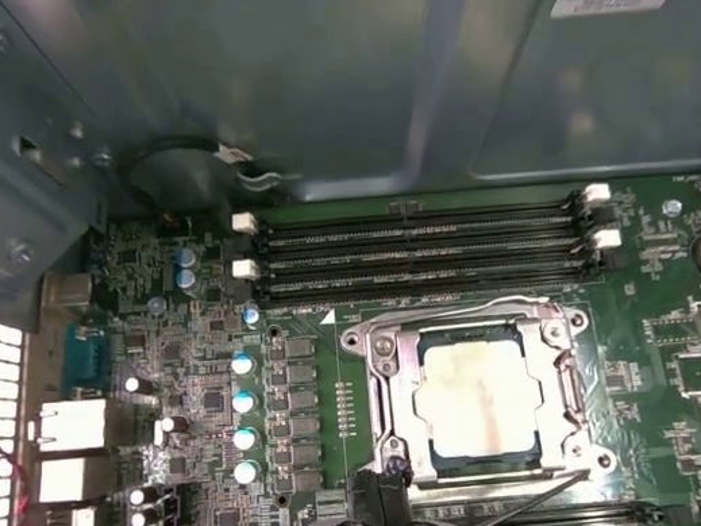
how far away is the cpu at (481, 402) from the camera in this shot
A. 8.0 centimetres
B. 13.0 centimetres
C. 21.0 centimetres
C
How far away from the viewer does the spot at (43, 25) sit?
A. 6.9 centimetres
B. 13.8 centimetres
B
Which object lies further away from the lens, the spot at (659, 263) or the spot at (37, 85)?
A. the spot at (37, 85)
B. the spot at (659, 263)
B
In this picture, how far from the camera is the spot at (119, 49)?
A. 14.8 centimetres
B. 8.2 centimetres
A
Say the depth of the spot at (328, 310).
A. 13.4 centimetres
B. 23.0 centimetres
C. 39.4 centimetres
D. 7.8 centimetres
B
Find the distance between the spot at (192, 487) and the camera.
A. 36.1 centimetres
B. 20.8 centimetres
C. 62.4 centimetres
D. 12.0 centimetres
B
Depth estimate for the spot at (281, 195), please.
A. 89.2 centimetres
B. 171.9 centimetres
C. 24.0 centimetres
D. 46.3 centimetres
C
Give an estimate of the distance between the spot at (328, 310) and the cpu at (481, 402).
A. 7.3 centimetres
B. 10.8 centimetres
A
